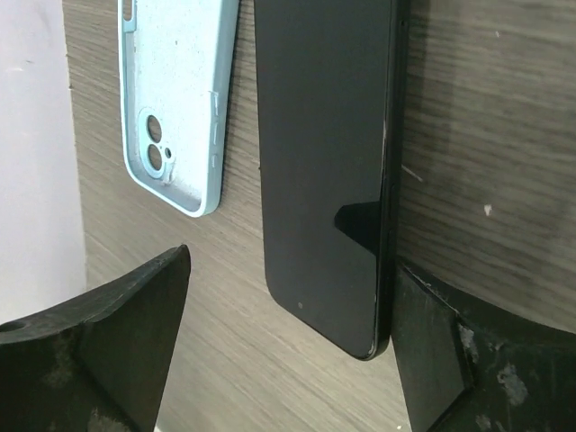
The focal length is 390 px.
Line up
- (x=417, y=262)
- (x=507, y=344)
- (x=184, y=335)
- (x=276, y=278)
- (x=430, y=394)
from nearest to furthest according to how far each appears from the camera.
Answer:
(x=507, y=344) < (x=430, y=394) < (x=417, y=262) < (x=276, y=278) < (x=184, y=335)

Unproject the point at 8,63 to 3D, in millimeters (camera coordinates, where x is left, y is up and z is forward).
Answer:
(231, 126, 321)

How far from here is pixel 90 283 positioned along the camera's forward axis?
36.5cm

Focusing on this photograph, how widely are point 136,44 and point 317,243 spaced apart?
15.7cm

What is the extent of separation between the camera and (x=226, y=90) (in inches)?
7.13

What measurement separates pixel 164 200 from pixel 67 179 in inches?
8.89

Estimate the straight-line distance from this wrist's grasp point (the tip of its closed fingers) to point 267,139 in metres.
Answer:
0.050

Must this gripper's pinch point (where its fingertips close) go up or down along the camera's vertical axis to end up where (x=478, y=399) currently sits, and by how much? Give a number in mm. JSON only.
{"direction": "down", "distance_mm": 18}

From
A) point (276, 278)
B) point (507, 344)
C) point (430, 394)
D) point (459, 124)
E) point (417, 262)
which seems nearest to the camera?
point (507, 344)

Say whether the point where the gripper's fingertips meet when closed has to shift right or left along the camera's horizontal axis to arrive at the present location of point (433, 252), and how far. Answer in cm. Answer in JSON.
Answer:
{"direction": "right", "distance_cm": 5.4}

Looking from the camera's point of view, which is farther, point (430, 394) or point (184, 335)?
point (184, 335)

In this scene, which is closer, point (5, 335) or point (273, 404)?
point (5, 335)

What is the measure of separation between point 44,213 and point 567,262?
43.1cm

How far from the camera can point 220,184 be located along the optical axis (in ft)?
0.670

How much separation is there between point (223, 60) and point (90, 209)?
209mm

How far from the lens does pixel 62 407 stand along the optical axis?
69 millimetres

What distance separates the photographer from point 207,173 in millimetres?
197

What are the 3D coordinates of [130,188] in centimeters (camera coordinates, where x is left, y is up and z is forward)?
(10.8, 1.9, 26.8)

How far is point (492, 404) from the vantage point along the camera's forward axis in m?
0.069

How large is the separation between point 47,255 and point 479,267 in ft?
1.400

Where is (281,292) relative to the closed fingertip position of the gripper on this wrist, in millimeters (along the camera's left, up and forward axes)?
(1, -18, 30)

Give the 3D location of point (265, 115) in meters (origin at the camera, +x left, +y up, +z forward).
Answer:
(0.009, 0.041, 0.158)

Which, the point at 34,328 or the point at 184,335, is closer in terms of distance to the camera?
the point at 34,328

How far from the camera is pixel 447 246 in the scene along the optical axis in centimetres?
13.4

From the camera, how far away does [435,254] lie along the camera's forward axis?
138 millimetres

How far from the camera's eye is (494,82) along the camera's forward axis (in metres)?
0.112

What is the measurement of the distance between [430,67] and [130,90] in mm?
176
